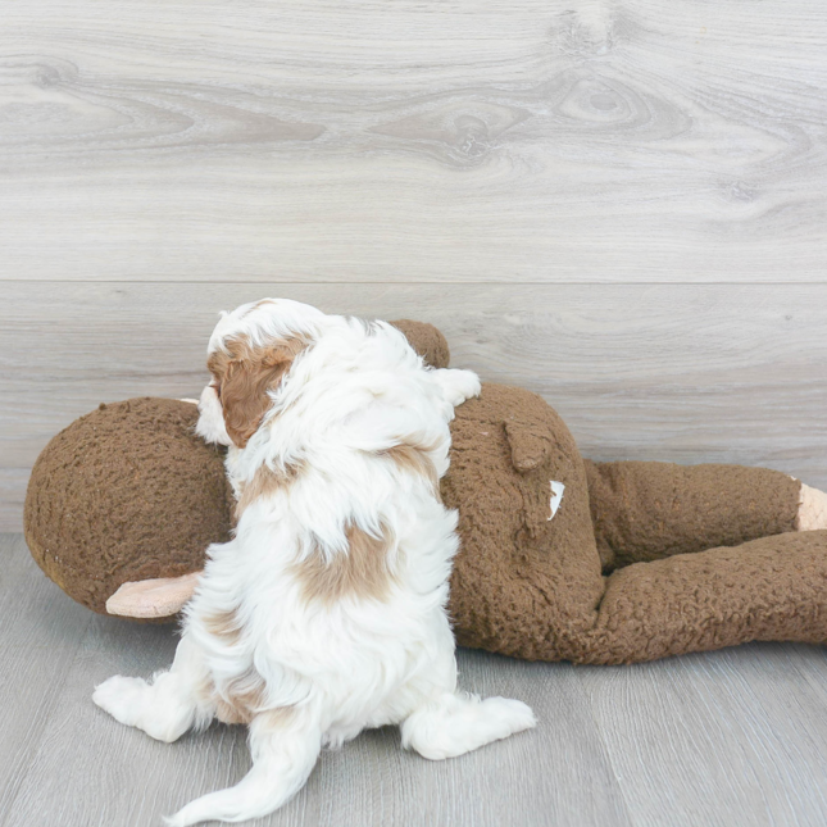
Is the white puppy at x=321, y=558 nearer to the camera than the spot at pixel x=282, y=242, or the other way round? the white puppy at x=321, y=558
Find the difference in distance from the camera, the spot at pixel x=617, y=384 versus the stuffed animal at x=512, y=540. 0.137 m
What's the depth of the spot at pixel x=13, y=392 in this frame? 0.902 m
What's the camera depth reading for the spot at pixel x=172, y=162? 0.846 m
